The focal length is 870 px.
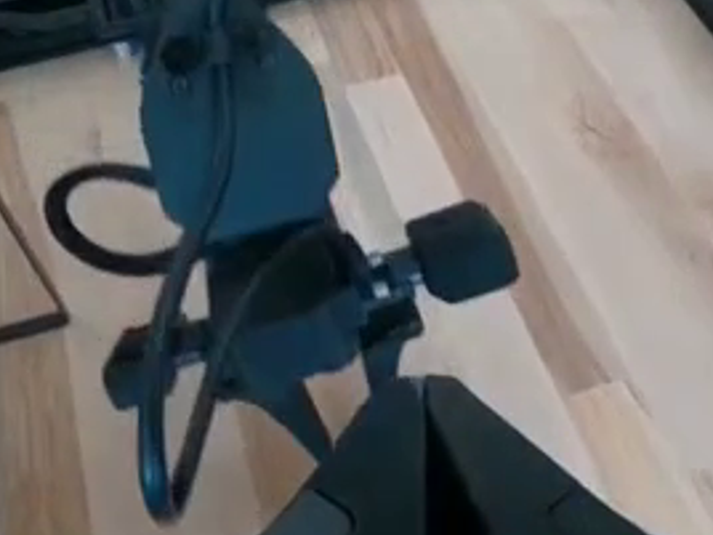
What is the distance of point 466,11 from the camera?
67.4 cm

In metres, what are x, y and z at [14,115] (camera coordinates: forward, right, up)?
(0.626, -0.252, 0.111)

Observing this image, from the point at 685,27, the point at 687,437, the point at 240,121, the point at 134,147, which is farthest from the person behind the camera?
the point at 685,27

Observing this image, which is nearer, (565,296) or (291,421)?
(291,421)

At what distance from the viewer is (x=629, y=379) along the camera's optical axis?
494 mm

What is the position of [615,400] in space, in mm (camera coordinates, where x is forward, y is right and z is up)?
(487, 144, -74)

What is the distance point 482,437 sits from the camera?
3.44 inches

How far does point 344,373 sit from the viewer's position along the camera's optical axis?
50.1 centimetres

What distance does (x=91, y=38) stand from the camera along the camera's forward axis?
0.658m

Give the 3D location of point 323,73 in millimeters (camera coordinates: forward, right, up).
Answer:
(641, -25, 143)

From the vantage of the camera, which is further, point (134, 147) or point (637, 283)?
point (134, 147)

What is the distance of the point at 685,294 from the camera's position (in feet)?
1.718

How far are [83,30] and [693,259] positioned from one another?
0.466 metres

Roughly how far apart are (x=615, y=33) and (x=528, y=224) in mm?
196

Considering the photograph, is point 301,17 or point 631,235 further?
point 301,17

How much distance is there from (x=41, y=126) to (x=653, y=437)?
460 millimetres

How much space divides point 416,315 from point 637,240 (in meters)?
0.228

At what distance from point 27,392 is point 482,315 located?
272 millimetres

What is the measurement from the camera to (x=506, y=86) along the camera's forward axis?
627 mm

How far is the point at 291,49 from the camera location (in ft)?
0.887

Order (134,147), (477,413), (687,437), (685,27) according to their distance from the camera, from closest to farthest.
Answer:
1. (477,413)
2. (687,437)
3. (134,147)
4. (685,27)

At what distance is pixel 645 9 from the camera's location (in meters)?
0.668

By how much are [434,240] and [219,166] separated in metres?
0.127
